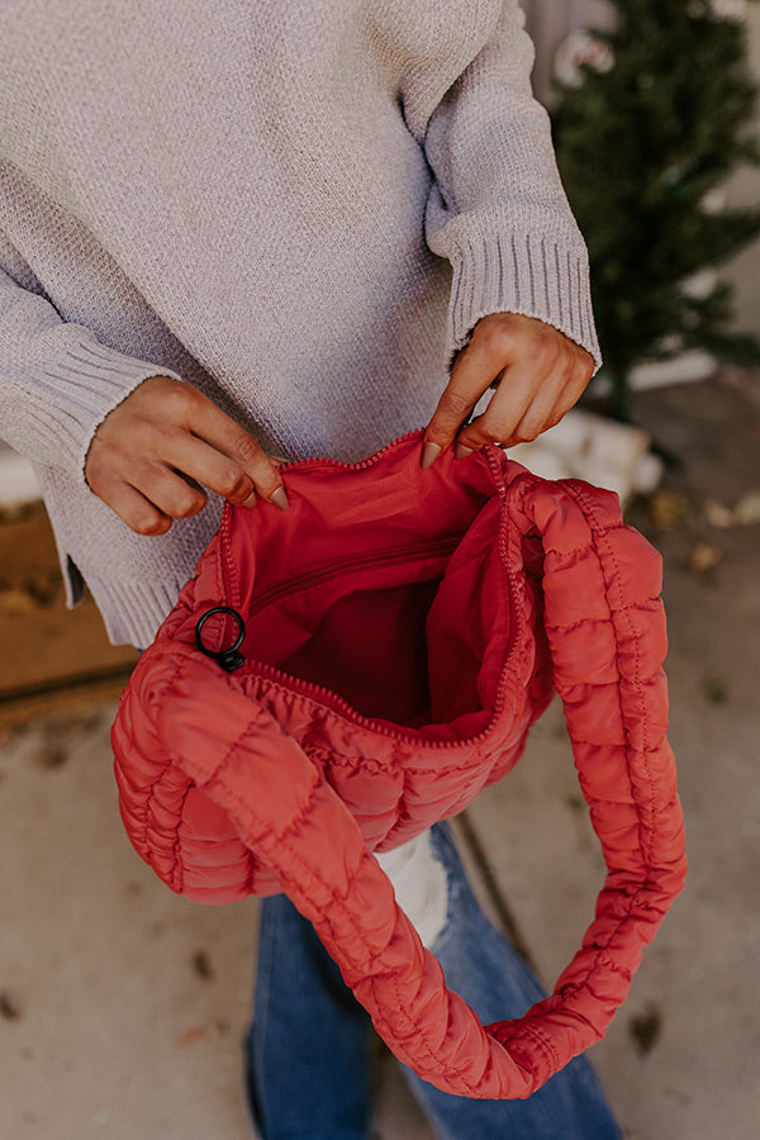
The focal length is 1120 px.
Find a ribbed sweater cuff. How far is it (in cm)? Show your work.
Position in the image: (84, 397)
Endpoints: (50, 462), (117, 352)
Apparent size = sqrt((117 - 50)^2 + (462 - 352)^2) = 129 px
Physical size: about 8.5 cm
Depth = focal length * physical size / apparent size = 1120 * 8.5 / 129 = 73.8 cm
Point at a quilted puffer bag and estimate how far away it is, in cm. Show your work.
Position in the image: (407, 727)
Endpoints: (321, 464), (528, 1092)
Apparent size = sqrt((528 - 321)^2 + (1092 - 464)^2) = 661 px
Physical size: about 44.8 cm
Depth = focal length * physical size / apparent size = 1120 * 44.8 / 661 = 75.9 cm
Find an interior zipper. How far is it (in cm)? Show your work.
Position in the image: (348, 568)
Endpoints: (227, 588), (460, 537)
Apparent size = sqrt((460 - 227)^2 + (588 - 537)^2) = 239 px
Physical size: about 18.6 cm
Depth = focal length * physical size / apparent size = 1120 * 18.6 / 239 = 87.2 cm
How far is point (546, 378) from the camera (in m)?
0.740
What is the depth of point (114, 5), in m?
0.701
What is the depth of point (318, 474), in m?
0.795
